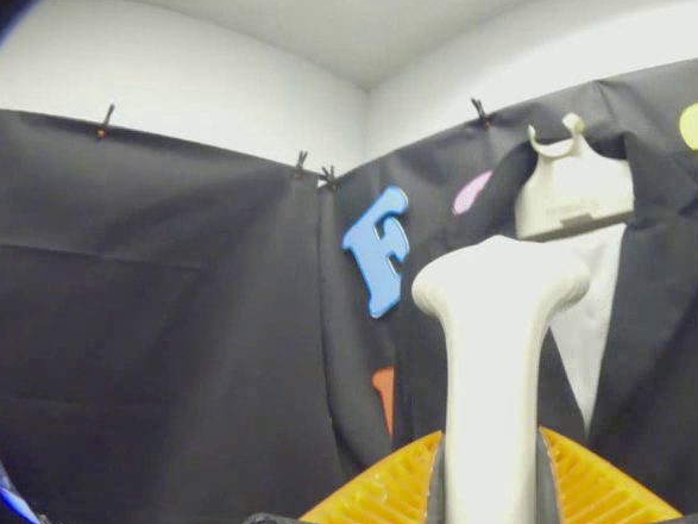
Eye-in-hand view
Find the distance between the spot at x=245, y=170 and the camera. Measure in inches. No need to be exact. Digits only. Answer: 41
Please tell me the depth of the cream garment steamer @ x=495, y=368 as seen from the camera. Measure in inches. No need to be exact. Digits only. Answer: 5
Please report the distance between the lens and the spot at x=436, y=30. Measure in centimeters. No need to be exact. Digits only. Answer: 163
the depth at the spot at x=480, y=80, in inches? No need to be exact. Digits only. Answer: 54
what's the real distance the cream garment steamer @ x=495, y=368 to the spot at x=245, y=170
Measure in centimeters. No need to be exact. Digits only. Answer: 105
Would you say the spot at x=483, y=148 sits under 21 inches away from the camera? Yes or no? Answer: no
